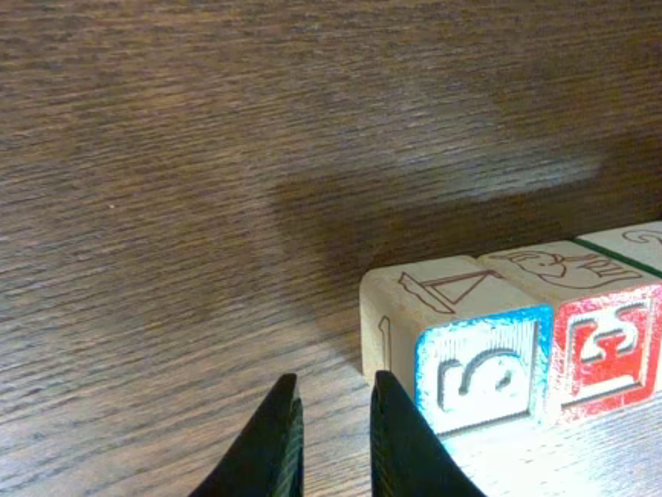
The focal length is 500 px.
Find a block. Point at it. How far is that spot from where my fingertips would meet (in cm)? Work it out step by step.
Where the fingertips would meet: pixel (335, 398), depth ≈ 9.5 cm
Block: pixel (456, 329), depth ≈ 9.4 cm
Ahead = object depth − fingertip depth = 9.4 − 9.5 = -0.1 cm
Right of the fingertips ≈ 2.3 cm
Down from the fingertips ≈ -1.4 cm
Straight-line distance = √(ahead² + right² + down²) = √((-0.1)² + 2.3² + (-1.4)²) = 2.7 cm
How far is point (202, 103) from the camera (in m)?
0.10
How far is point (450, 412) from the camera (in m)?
0.10
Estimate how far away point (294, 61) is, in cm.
10.1
